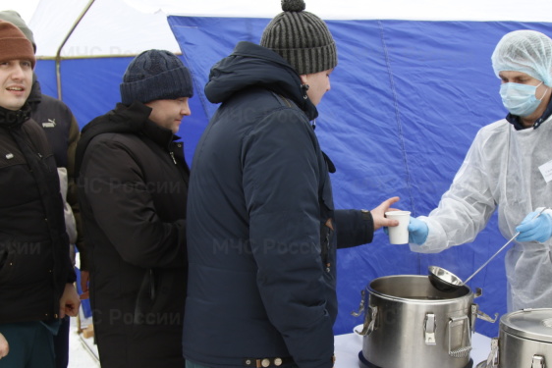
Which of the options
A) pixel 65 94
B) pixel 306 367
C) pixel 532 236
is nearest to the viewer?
pixel 306 367

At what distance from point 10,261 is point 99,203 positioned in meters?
0.34

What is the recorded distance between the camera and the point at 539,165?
212cm

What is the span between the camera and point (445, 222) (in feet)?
7.22

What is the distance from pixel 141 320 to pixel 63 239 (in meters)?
0.44

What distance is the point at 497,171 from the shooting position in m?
2.27

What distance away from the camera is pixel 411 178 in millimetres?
3066

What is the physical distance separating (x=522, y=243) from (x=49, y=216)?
61.4 inches

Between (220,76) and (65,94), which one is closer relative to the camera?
(220,76)

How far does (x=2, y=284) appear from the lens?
2101 millimetres

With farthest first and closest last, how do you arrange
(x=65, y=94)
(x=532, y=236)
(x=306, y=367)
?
(x=65, y=94)
(x=532, y=236)
(x=306, y=367)

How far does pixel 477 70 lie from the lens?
3.33 m

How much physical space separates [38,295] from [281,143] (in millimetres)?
1135

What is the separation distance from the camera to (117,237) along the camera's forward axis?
2.04 m

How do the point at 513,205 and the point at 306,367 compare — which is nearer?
the point at 306,367

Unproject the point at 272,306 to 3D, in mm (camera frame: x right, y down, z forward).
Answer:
(-8, 273, 1500)

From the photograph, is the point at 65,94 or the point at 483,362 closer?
the point at 483,362

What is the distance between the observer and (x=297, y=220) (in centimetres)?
148

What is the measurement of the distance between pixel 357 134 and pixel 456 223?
0.87 meters

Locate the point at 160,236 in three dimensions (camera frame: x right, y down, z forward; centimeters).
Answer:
(-35, 16, 204)

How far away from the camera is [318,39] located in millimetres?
1726

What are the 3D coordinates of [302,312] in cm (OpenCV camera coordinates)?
(6, 28, 149)

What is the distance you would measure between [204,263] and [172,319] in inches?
22.8
